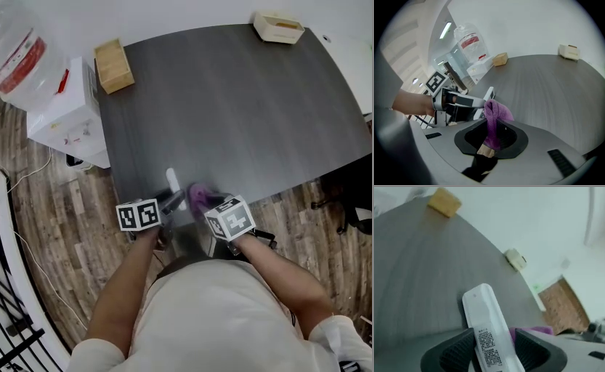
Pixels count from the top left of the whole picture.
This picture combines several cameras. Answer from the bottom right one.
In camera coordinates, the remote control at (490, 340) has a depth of 8.6cm.
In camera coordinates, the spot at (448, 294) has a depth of 12.1cm.
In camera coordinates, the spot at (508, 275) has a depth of 50.4cm.
